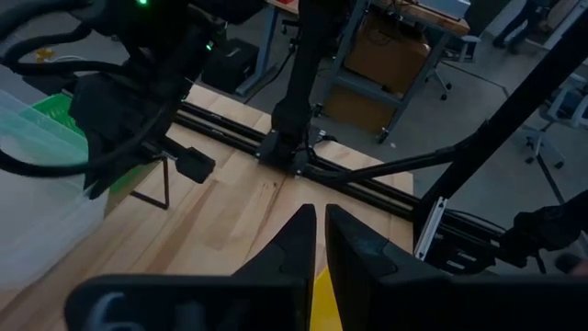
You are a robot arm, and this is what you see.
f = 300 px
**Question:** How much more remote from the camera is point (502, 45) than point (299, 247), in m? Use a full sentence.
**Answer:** From the viewpoint, point (502, 45) is farther than point (299, 247) by approximately 4.57 meters.

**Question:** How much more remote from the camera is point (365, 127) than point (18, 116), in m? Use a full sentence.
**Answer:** From the viewpoint, point (365, 127) is farther than point (18, 116) by approximately 2.12 meters.

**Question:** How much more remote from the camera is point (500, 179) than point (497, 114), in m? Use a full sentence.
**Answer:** From the viewpoint, point (500, 179) is farther than point (497, 114) by approximately 1.97 meters.

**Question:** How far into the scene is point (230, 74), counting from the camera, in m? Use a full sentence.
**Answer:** The estimated depth of point (230, 74) from the camera is 2.28 meters.

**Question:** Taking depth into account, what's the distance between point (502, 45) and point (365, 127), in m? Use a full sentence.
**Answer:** Measured in 3D, the distance from point (502, 45) to point (365, 127) is 3.78 meters.

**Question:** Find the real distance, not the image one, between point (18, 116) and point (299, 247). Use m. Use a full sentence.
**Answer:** The real-world distance between point (18, 116) and point (299, 247) is approximately 0.47 meters.

